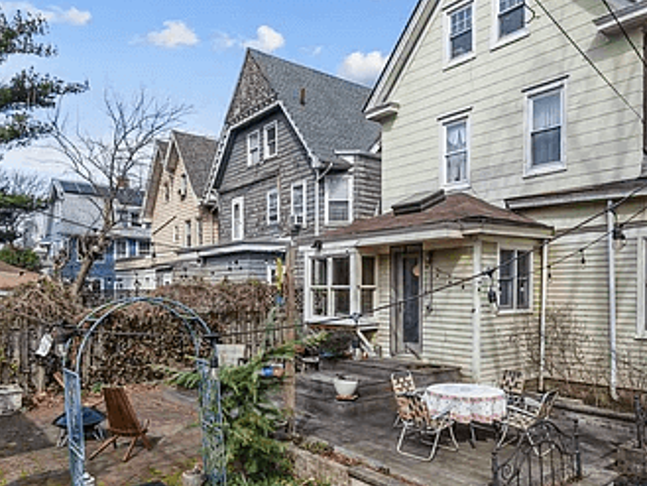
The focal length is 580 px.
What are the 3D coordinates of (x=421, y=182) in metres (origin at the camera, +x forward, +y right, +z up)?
(14.84, 2.59, 1.62)

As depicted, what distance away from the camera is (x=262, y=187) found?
23172 millimetres

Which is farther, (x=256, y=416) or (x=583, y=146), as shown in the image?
(x=583, y=146)

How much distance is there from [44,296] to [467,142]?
10.0m

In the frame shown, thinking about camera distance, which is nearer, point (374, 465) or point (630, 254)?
point (374, 465)

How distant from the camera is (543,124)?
474 inches

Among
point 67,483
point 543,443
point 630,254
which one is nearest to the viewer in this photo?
point 543,443

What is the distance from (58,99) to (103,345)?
34.9 feet

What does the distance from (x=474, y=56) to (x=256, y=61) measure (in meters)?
12.0

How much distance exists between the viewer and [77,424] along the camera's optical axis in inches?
244

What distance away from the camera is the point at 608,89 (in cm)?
1082

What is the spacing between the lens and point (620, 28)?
10344 millimetres

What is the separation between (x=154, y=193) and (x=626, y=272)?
92.6 feet

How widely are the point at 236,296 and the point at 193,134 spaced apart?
17057mm

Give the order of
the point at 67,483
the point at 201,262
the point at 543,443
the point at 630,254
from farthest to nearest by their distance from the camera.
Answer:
the point at 201,262 → the point at 630,254 → the point at 67,483 → the point at 543,443

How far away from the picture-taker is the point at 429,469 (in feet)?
22.6

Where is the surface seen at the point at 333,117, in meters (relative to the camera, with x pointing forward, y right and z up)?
(22.51, 0.43, 5.02)

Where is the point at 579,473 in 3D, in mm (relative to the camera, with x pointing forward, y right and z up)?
(6243, 2740, -2432)

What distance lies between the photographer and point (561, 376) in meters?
11.5

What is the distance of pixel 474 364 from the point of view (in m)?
10.9

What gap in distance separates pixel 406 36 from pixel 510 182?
5.11 meters

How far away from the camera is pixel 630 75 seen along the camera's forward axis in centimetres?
1049
